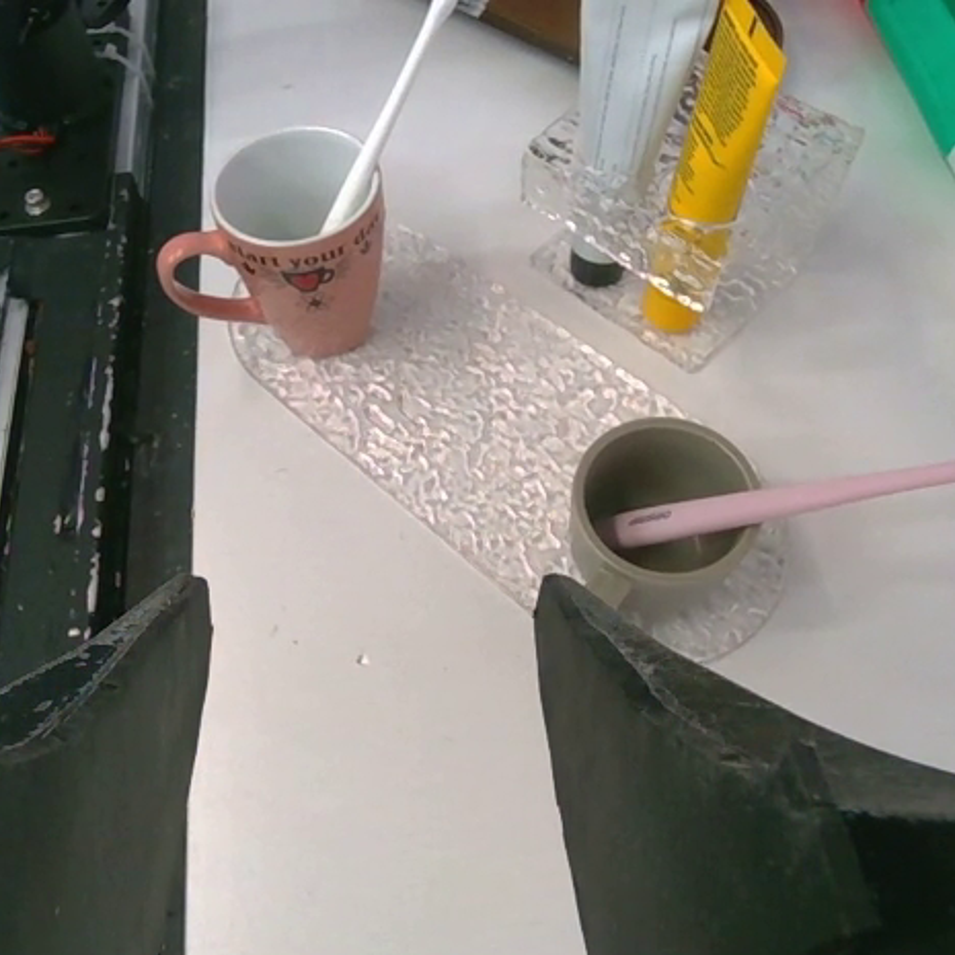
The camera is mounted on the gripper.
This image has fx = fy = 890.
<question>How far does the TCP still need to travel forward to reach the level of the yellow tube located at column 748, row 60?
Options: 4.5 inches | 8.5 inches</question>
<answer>8.5 inches</answer>
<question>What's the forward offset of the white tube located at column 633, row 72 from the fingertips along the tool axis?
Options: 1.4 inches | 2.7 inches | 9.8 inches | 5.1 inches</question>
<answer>9.8 inches</answer>
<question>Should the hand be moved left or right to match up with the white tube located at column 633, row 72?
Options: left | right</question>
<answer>right</answer>
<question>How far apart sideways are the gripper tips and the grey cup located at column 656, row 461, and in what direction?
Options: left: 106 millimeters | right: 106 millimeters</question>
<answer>right: 106 millimeters</answer>
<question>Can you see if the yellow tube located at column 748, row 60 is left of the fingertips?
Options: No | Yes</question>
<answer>No</answer>
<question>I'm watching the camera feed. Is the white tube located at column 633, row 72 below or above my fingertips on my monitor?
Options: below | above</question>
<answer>above</answer>
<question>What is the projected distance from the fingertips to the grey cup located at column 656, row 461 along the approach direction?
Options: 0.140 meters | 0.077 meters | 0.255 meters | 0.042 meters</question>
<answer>0.140 meters</answer>
